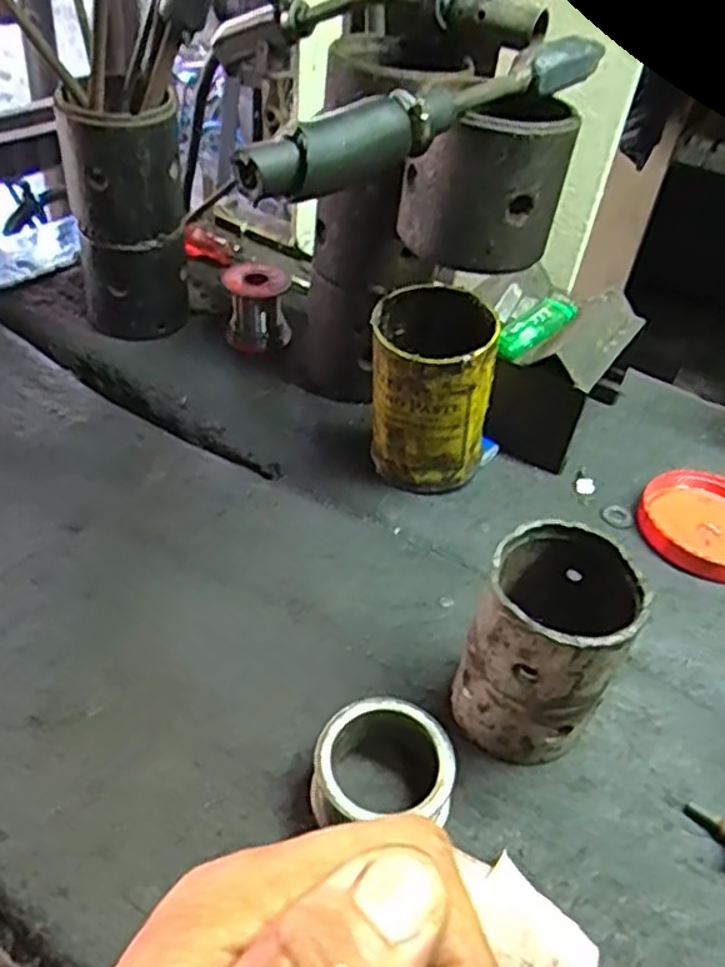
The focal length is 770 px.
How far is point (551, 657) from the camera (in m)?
0.331
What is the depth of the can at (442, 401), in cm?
48.9
